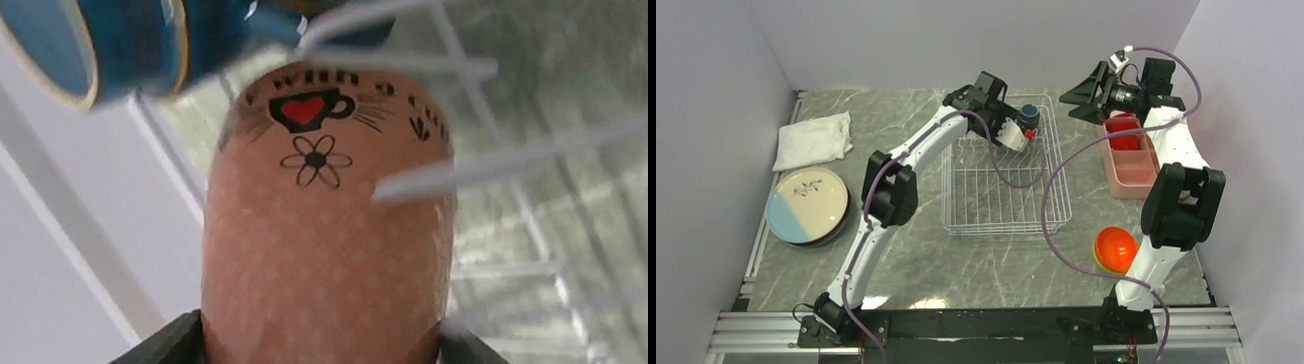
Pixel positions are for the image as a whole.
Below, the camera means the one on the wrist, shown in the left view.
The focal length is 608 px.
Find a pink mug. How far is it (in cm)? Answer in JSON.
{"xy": [330, 283], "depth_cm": 11.9}
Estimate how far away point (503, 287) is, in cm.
23.5
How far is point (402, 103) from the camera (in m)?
0.136
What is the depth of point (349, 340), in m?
0.117
